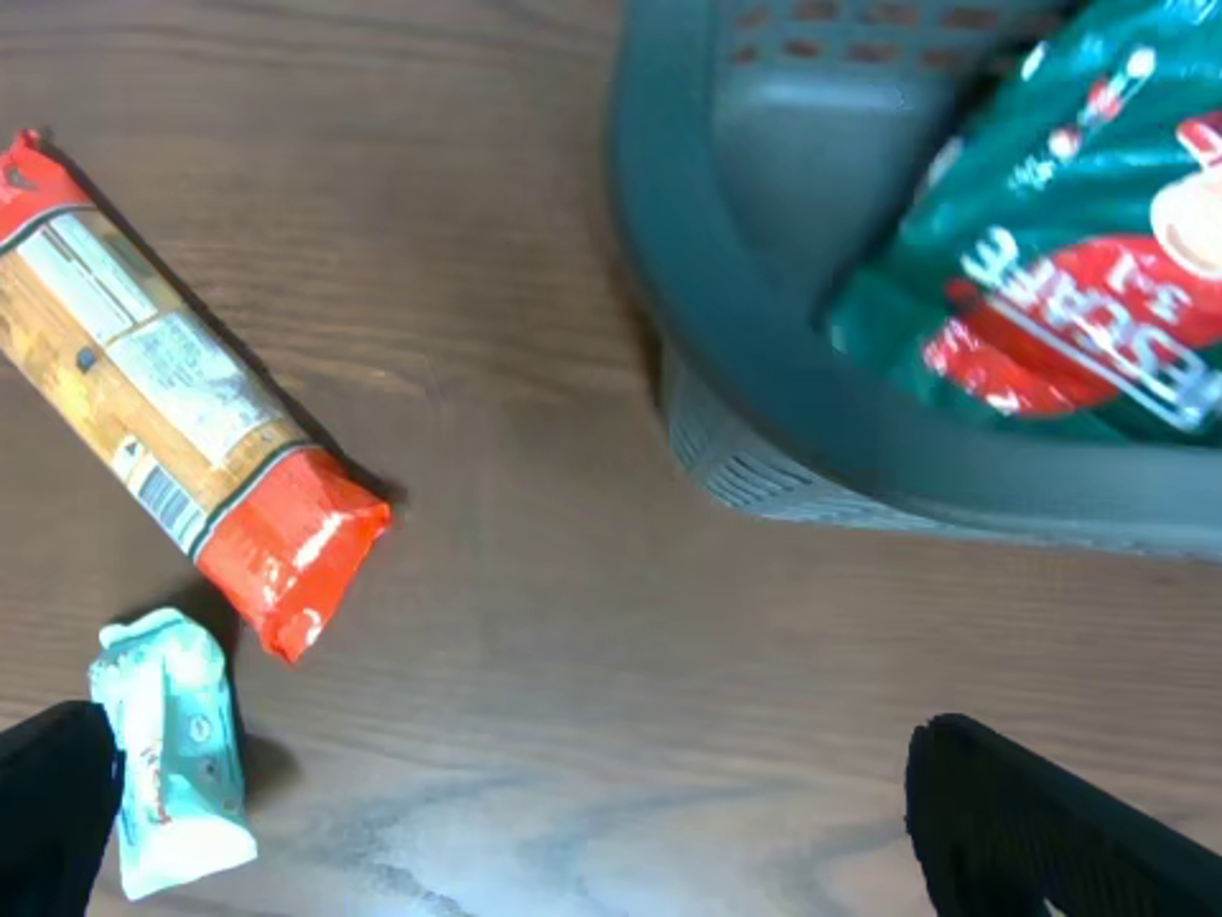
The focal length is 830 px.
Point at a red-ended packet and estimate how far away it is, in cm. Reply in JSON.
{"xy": [243, 487], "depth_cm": 37.6}
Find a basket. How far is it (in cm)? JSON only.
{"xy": [787, 98], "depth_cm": 42.4}
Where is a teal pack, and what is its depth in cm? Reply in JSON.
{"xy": [159, 676], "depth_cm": 35.6}
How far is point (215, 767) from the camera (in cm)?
36.6
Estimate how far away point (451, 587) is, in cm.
40.4
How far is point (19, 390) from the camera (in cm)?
43.0
